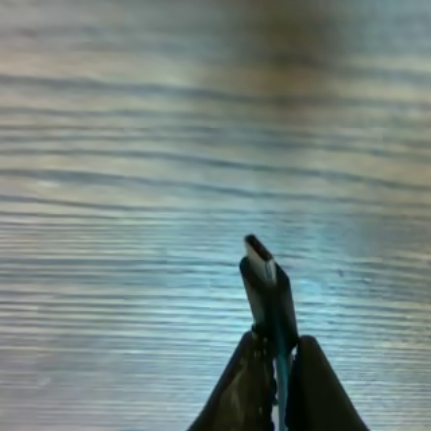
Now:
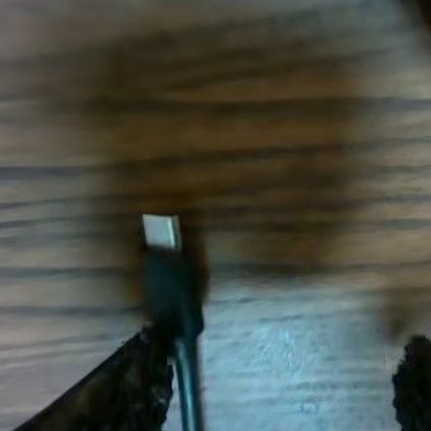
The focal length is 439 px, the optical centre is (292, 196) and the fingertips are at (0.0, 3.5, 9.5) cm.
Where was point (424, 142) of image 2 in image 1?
out of view
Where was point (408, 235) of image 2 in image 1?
out of view
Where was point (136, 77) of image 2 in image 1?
[304, 39]
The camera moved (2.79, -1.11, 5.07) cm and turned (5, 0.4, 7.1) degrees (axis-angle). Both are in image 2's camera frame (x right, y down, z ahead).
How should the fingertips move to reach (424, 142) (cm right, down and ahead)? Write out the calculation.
Match in image 1: out of view, so can't triangulate
Depth ~ 9.0 cm
Right of the camera = (x - centre x) * depth / focal length = (424 - 292) * 9.0 / 439 = 2.7 cm
Down from the camera = (y - centre y) * depth / focal length = (142 - 196) * 9.0 / 439 = -1.1 cm
Offset = (right, down, depth) - fingertips = (2.7, -1.1, 9.0) - (0.0, 3.5, 9.5) = (2.7, -4.6, -0.5) cm
Between the fingers? no
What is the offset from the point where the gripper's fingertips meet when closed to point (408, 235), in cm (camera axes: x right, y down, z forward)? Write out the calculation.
Match in image 1: out of view, so can't triangulate
Depth ~ 9.6 cm
Right of the camera = (x - centre x) * depth / focal length = (408 - 292) * 9.6 / 439 = 2.5 cm
Down from the camera = (y - centre y) * depth / focal length = (235 - 196) * 9.6 / 439 = 0.9 cm
Offset = (right, down, depth) - fingertips = (2.5, 0.9, 9.6) - (0.0, 3.5, 9.5) = (2.5, -2.6, 0.1) cm
Between the fingers? no
